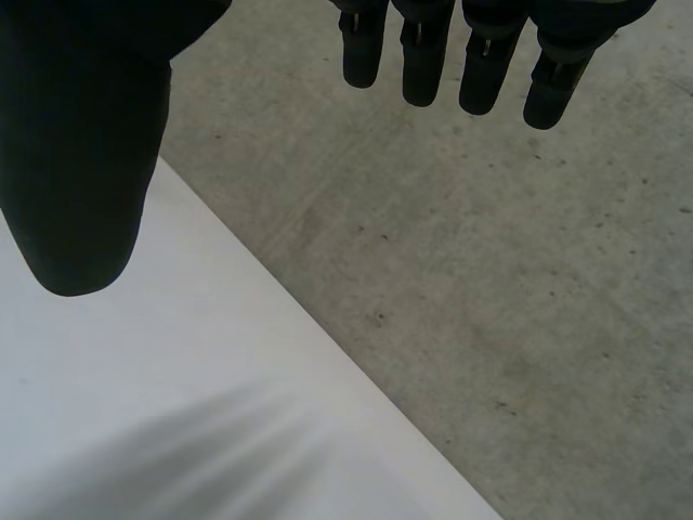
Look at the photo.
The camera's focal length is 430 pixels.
Which of the speckled concrete floor near x=519, y=302 and the point at x=34, y=298 is at the greater distance from the camera?

The speckled concrete floor near x=519, y=302

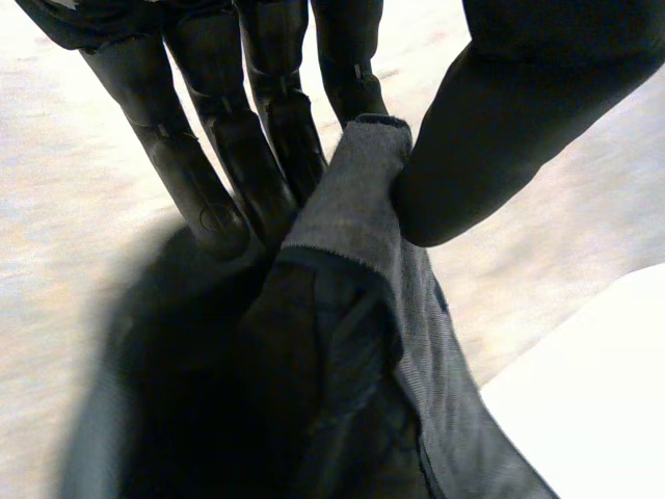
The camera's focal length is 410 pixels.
Which of the point at x=122, y=200 and the point at x=531, y=350 is at the greater distance from the camera?

The point at x=531, y=350

